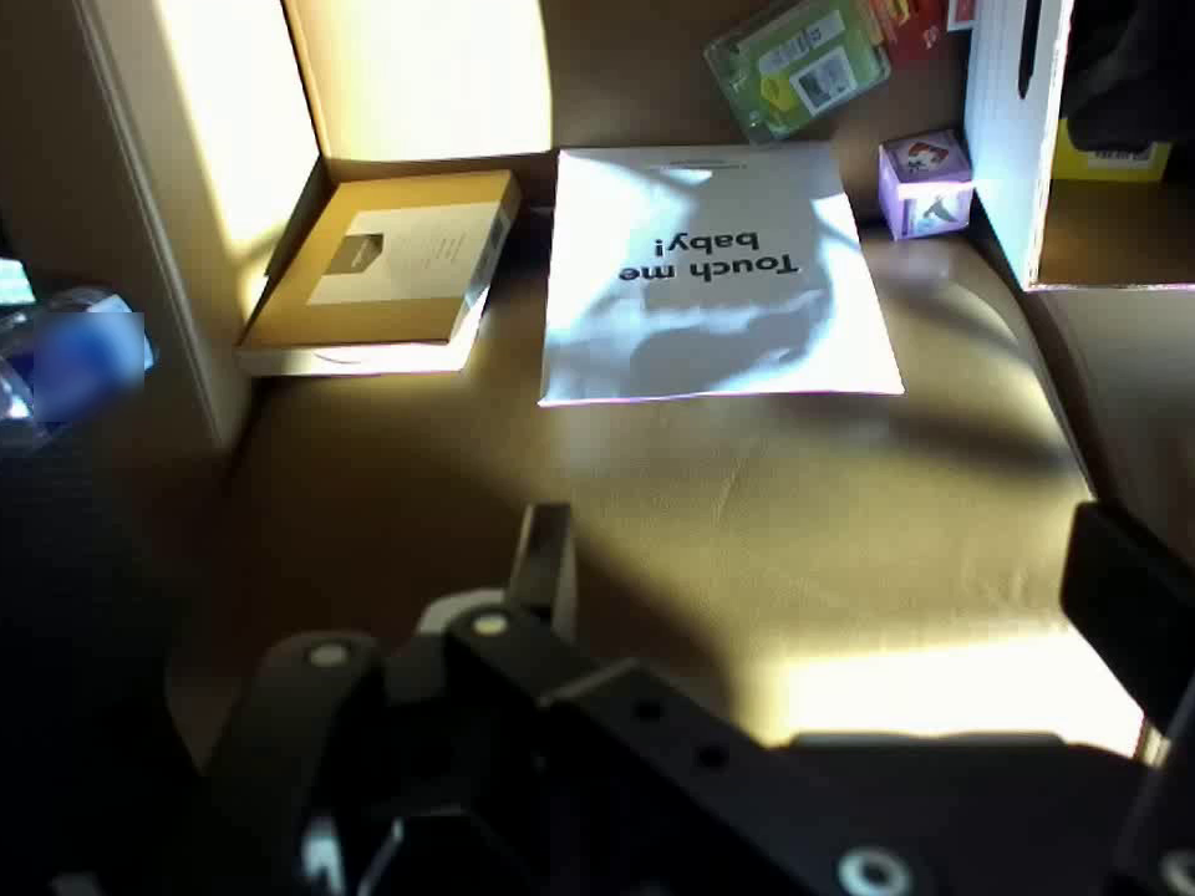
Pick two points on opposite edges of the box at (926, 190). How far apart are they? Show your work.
Physical span ≈ 8.3 cm
Opposite edges: (917, 136), (934, 233)
Span in the image = sqrt((934 - 917)^2 + (233 - 136)^2) = 98 px
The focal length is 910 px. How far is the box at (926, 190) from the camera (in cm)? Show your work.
Distance = focal length * physical span / span in the image = 910 * 8.3 / 98 = 77.1 cm
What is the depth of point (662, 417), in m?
0.609
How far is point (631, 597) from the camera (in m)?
0.531
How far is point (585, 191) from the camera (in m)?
0.739
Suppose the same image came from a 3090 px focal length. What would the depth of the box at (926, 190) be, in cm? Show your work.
Distance = focal length * physical span / span in the image = 3090 * 8.3 / 98 = 261.7 cm
